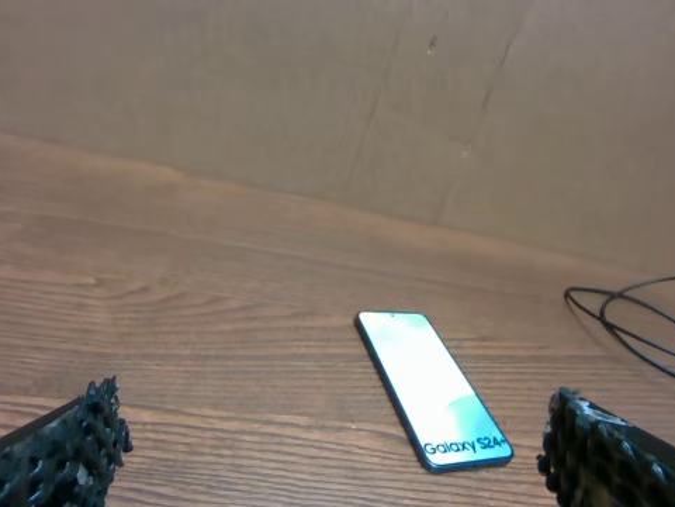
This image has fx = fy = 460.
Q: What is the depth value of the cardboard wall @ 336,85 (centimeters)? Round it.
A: Roughly 57 centimeters.
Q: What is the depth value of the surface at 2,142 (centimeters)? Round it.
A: Roughly 51 centimeters.
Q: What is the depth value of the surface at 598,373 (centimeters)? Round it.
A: Roughly 46 centimeters.
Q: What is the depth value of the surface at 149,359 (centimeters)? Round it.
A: Roughly 31 centimeters.
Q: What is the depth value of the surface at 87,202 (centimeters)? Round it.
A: Roughly 46 centimeters.
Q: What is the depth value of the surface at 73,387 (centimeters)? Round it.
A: Roughly 28 centimeters.
